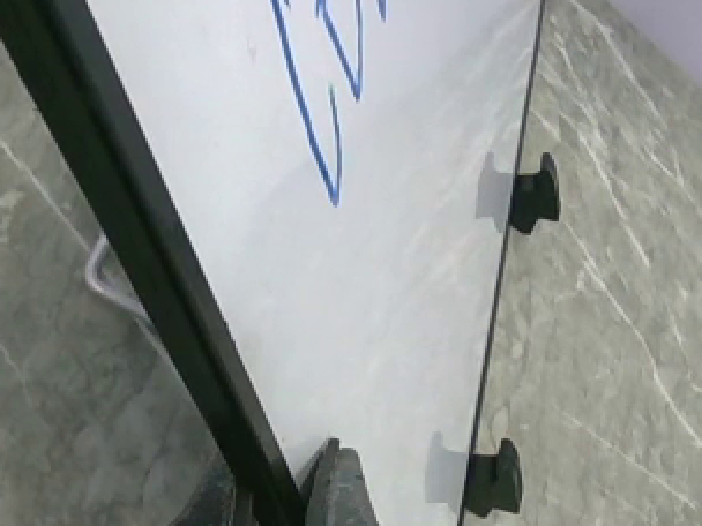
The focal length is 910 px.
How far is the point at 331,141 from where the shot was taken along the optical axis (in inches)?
5.99

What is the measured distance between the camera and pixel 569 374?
1.322ft

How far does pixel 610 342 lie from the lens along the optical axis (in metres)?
0.430

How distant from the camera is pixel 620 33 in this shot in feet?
1.920

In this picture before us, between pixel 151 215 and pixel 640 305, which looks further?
pixel 640 305

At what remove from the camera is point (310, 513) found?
0.112 m

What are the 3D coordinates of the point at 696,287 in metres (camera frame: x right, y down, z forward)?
(0.187, 0.014, 0.492)

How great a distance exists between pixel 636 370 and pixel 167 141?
37.5 cm

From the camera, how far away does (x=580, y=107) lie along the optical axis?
0.517 meters

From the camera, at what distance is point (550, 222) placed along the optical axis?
45.1 centimetres

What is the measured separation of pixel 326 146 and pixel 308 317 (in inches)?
1.12

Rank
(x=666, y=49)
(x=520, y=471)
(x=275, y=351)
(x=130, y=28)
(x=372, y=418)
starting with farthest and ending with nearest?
(x=666, y=49) → (x=520, y=471) → (x=372, y=418) → (x=275, y=351) → (x=130, y=28)

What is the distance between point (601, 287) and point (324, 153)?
0.327 m

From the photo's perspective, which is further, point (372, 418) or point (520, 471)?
point (520, 471)

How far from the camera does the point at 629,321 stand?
44.6 cm

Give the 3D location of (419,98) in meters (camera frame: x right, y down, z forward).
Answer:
(0.016, -0.038, 0.218)

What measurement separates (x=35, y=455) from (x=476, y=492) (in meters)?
0.153

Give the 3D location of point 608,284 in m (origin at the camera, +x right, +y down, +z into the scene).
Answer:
(0.127, 0.011, 0.451)

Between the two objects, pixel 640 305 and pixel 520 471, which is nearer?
pixel 520 471

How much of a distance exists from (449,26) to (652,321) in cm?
25.6

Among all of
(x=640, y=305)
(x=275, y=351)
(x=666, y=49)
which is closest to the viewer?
(x=275, y=351)

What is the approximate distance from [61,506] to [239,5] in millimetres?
191

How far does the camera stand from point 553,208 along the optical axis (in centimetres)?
42.0
